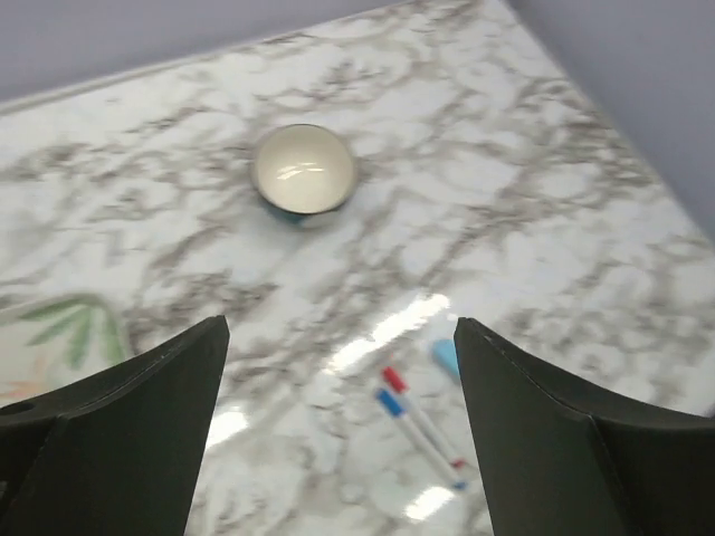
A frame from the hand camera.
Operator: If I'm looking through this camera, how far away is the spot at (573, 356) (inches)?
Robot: ~20.1 in.
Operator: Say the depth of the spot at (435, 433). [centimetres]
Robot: ~44.7 cm.
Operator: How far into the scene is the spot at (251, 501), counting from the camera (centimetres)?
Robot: ~40.2 cm.
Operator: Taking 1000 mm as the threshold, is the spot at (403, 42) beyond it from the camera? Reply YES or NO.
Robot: NO.
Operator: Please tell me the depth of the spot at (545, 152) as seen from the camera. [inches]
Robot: ~24.3 in.
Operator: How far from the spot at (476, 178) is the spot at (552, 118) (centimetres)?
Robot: ~17.7 cm.
